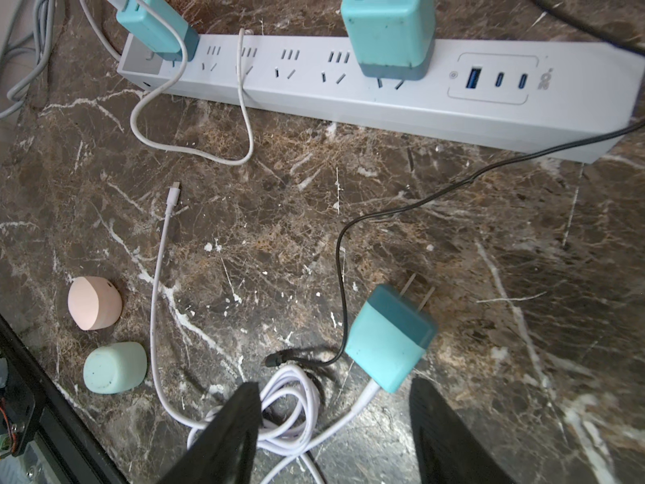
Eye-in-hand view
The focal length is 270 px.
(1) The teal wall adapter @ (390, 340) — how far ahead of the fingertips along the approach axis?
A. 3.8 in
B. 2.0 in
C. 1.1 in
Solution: B.
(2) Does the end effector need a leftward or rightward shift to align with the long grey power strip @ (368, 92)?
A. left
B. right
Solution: B.
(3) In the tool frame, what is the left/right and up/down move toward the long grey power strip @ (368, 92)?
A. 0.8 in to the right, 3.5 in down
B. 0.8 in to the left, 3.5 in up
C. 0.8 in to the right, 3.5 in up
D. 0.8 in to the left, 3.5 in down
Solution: C.
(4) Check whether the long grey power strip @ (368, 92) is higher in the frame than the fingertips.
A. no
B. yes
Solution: B.
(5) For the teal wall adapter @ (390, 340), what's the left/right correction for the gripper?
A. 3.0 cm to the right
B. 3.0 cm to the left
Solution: A.
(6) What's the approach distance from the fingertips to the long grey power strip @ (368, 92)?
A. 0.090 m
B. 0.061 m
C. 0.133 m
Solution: C.
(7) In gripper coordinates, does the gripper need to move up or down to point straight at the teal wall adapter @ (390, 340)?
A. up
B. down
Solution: B.
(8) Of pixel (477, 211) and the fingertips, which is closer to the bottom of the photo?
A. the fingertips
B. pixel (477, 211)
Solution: A.
